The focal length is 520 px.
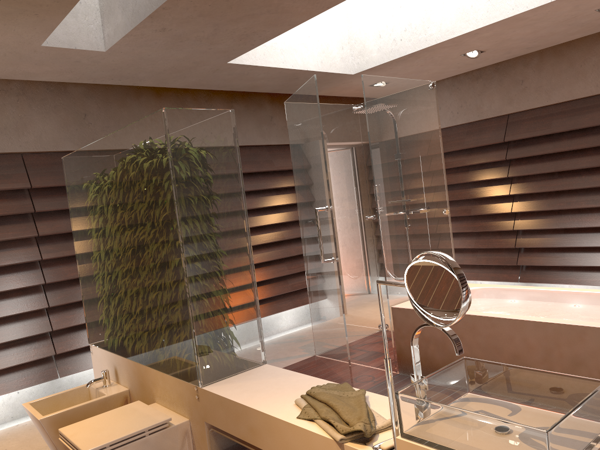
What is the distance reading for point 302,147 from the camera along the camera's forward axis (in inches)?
160

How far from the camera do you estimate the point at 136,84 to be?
14.5ft

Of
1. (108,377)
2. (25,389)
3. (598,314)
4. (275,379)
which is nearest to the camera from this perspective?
(275,379)

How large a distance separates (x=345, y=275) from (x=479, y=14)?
7.95 ft

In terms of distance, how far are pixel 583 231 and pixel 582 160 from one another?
27.1 inches

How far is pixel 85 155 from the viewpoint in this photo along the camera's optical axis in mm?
2943

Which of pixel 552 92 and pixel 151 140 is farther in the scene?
pixel 552 92

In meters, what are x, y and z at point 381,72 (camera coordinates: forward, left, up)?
(5.10, -0.80, 1.49)

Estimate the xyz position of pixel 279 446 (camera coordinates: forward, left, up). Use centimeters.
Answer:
(183, 7, -78)

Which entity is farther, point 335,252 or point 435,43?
point 435,43

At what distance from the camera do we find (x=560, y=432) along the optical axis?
112 cm

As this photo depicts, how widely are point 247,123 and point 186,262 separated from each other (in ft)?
11.5

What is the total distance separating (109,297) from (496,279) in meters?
4.33

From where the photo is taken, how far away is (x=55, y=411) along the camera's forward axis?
2.94m

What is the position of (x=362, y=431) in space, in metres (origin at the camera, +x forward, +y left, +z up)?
(1.52, -0.18, -0.61)

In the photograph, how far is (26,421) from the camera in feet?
12.4

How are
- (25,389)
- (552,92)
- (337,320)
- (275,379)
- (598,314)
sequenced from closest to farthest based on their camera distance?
(275,379), (598,314), (337,320), (25,389), (552,92)

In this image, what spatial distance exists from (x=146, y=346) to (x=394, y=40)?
11.2ft

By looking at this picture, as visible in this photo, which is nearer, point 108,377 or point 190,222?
point 190,222

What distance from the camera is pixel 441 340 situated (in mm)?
3510

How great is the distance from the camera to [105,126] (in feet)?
14.8

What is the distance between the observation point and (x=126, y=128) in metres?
2.48

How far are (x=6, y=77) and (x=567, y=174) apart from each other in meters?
5.00
